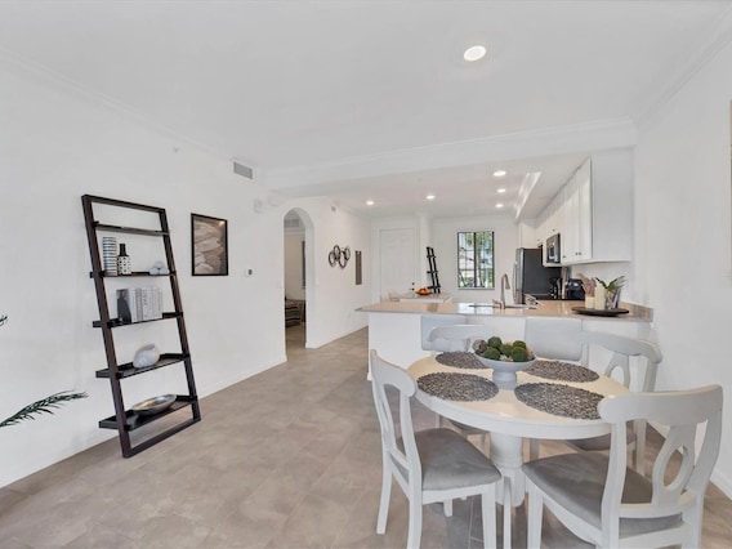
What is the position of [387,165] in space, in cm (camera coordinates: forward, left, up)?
(382, -23, 119)

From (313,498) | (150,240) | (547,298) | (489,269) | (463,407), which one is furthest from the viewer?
(489,269)

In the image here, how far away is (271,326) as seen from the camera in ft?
15.1

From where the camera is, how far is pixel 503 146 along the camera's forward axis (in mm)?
3355

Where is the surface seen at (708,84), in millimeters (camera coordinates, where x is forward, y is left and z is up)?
(2116, -2041, 1135)

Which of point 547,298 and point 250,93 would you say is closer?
point 250,93

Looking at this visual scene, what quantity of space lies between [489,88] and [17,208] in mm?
3223

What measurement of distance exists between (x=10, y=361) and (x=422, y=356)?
3251 millimetres

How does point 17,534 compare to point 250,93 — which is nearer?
point 17,534

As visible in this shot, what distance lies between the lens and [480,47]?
6.73 ft

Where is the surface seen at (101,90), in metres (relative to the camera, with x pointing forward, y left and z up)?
(2.49, 1.91, 1.33)

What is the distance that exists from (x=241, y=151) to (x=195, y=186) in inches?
25.3

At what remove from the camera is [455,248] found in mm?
8676

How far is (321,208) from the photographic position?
19.9 ft

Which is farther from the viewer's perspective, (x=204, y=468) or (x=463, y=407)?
(x=204, y=468)

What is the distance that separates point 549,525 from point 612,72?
8.99 ft

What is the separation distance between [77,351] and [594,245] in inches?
171

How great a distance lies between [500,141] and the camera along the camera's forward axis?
3354 millimetres

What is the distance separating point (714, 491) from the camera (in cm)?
199

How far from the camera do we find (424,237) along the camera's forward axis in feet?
26.2

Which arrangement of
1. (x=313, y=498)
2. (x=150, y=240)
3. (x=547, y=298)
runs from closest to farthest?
(x=313, y=498), (x=150, y=240), (x=547, y=298)

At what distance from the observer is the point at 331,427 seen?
2.85m

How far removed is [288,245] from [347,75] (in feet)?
22.9
